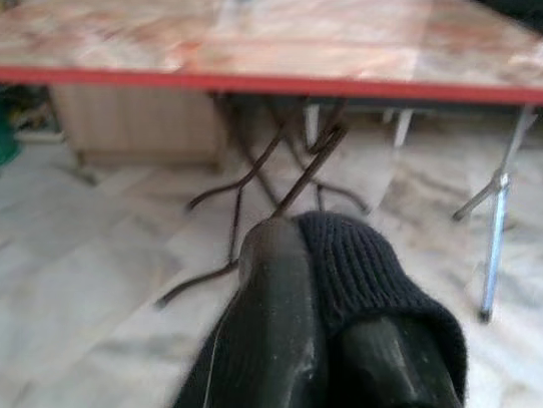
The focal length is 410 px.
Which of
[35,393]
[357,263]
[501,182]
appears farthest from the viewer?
[501,182]

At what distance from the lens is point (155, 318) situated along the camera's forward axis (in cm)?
100.8

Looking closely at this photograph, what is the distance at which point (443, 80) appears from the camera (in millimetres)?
452

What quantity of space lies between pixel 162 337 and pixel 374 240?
3.218 feet

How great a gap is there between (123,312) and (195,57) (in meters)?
0.753

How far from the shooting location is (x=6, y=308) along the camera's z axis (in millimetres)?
1016

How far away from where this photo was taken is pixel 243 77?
44.9 centimetres

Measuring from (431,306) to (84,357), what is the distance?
3.337 feet

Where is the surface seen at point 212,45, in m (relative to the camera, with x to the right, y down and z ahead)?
(-0.073, -0.198, 0.514)

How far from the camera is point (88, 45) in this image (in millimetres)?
498

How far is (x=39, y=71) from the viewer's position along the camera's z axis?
0.443 meters

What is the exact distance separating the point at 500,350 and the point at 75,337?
101.9 cm

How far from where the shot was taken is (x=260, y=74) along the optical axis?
1.467ft

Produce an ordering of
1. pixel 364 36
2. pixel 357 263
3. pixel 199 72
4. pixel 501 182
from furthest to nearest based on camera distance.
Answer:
pixel 501 182 > pixel 364 36 > pixel 199 72 > pixel 357 263

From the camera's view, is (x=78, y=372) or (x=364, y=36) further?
(x=78, y=372)

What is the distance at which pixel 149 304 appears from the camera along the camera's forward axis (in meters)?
1.042

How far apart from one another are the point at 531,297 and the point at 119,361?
1088 millimetres

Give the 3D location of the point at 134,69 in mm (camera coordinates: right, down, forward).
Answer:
(-147, -144, 443)

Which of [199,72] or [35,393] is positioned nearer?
[199,72]

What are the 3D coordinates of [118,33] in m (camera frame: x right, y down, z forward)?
(-0.201, -0.224, 0.542)

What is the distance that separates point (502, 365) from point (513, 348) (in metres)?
0.067

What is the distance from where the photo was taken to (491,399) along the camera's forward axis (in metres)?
0.879

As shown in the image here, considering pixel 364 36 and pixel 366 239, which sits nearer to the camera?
pixel 366 239
